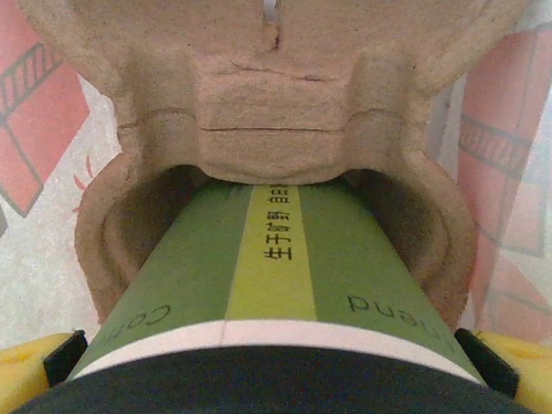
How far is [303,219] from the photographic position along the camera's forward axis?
0.092 meters

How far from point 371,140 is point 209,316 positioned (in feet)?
0.194

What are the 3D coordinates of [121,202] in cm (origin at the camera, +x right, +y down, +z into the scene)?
(-4.1, -0.1, 11.3)

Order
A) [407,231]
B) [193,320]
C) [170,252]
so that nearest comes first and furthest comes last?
1. [193,320]
2. [170,252]
3. [407,231]

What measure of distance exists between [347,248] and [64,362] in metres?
0.058

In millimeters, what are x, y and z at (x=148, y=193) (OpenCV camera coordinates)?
(-37, -4, 125)

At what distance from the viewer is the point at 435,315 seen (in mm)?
78

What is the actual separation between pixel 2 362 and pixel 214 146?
2.35 inches

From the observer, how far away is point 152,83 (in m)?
0.098

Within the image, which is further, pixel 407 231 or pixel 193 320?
pixel 407 231

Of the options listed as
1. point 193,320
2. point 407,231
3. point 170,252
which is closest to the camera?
point 193,320

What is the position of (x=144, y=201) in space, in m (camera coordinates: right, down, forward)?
(-0.038, -0.002, 0.124)

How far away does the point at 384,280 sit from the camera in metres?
0.078

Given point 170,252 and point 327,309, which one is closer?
point 327,309

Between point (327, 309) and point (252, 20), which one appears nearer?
point (327, 309)

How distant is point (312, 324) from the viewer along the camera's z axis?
0.062 m

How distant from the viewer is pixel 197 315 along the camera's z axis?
64mm

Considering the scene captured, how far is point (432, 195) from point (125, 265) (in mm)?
84

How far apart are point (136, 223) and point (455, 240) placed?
0.281 ft

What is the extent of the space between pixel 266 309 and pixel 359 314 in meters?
0.014

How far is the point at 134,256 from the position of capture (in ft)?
0.407

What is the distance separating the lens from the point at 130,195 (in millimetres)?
115

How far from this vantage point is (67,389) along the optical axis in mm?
55
